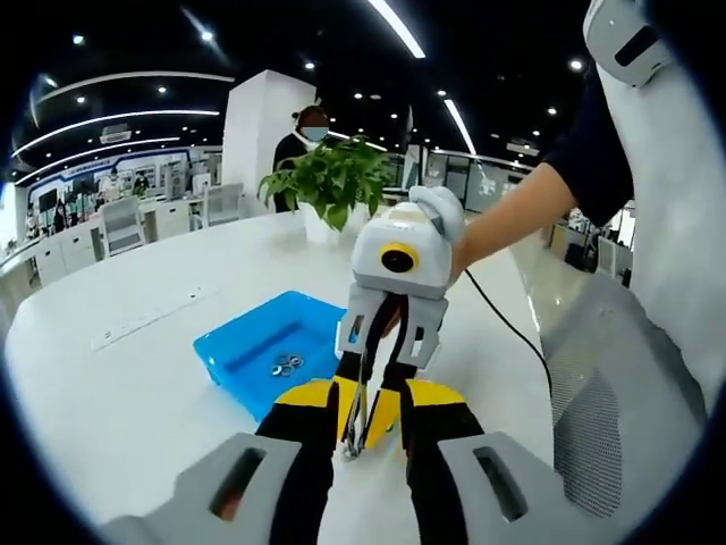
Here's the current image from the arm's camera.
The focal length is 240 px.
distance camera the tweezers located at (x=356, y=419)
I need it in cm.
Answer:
15.4 cm.
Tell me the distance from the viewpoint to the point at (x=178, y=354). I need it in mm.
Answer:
I'd estimate 231 mm.
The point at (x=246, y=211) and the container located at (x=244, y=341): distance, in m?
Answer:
I get 3.218 m.
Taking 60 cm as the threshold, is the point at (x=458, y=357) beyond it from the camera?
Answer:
no
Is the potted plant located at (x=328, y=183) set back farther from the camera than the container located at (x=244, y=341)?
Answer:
yes
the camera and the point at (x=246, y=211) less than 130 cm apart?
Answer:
no
